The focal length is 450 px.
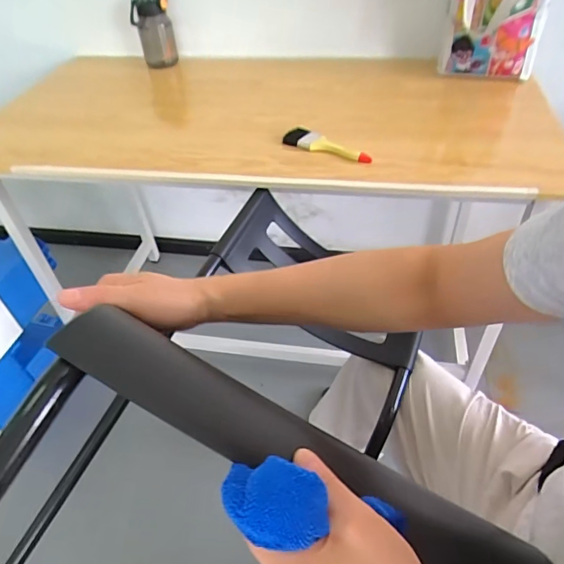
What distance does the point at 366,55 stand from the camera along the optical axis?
1082 millimetres

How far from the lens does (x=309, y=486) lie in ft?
0.769

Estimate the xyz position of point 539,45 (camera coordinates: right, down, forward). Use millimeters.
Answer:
(502, -461, 876)

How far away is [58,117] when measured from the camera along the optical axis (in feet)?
3.120

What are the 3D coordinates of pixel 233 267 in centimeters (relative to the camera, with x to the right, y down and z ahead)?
(-7.8, -2.4, 72.0)

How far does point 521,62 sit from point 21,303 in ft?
4.224

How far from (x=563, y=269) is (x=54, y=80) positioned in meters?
1.091

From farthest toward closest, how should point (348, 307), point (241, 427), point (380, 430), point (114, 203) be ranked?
point (114, 203), point (380, 430), point (348, 307), point (241, 427)

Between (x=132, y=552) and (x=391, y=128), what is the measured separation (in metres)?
1.063

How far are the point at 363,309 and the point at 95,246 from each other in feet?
5.084

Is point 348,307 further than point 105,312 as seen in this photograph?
Yes

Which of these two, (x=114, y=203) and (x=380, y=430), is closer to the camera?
(x=380, y=430)

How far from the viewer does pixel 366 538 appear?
240 mm

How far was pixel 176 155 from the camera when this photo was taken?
81.9 centimetres

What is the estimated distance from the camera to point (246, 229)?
2.453ft

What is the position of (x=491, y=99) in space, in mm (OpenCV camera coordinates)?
(432, -377, 926)

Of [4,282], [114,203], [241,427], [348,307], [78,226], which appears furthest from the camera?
[78,226]

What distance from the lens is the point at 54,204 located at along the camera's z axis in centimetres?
157.6

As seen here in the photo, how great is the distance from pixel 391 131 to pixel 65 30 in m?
0.934

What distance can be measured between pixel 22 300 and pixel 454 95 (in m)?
1.151

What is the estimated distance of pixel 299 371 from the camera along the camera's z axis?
128.2 cm

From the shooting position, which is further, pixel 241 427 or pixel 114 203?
pixel 114 203

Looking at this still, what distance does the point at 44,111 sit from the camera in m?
0.957
